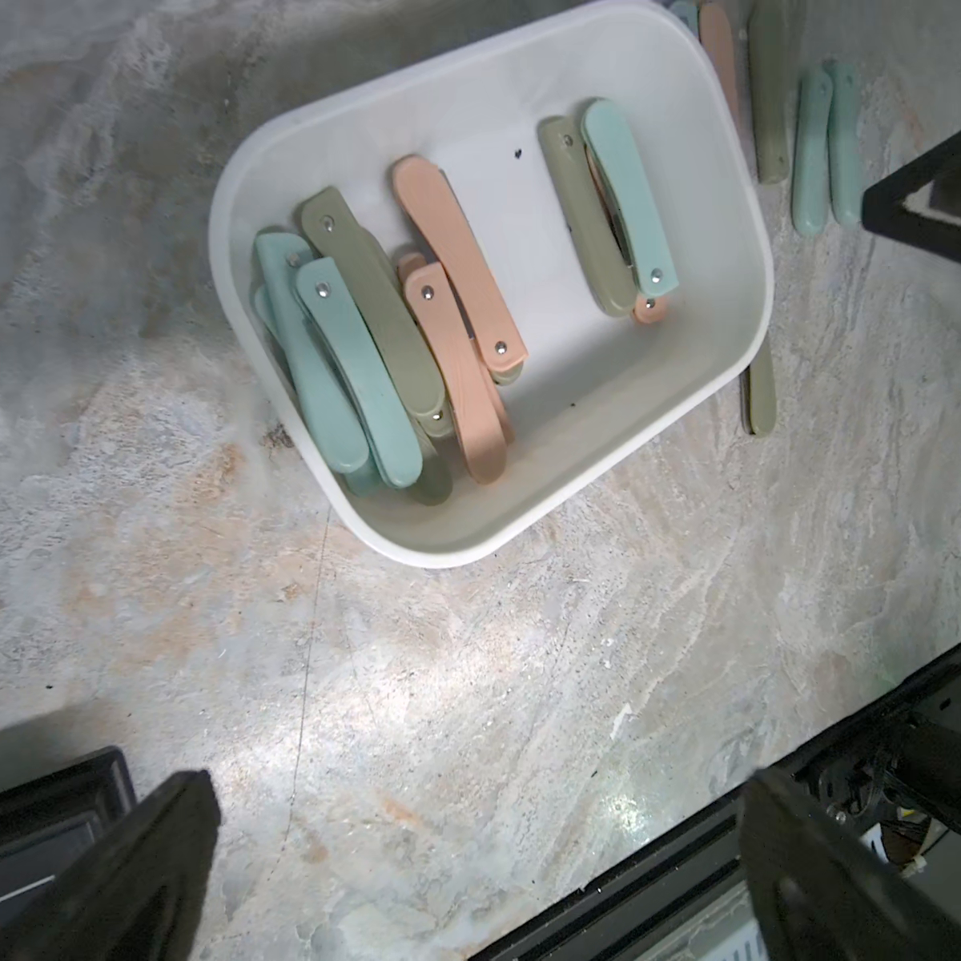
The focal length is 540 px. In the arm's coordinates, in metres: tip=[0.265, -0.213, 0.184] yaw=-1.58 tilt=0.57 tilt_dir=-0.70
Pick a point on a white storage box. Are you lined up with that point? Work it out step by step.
White storage box: pixel (612, 378)
Going straight down, the gripper lands at: (332, 589)
Gap right in the image ~ 0.156 m
Gap up in the image ~ 0.100 m
Image right, in the arm's axes = (cos(yaw), sin(yaw)) = (cos(-1.58), sin(-1.58)) = (-0.009, -1.000)
Image up, in the arm's axes = (-sin(yaw), cos(yaw)) = (1.000, -0.009)
Move = gap right * image right + gap up * image up = 0.156 * (-0.009, -1.000) + 0.100 * (1.000, -0.009) = (0.099, -0.157) m
New position = tip + move = (0.265, -0.213) + (0.099, -0.157) = (0.364, -0.370) m
Length of the move = sqrt(0.099**2 + (-0.157)**2) = 0.186 m
Lined up (within 0.02 m)? 0.186 >= 0.02, so no
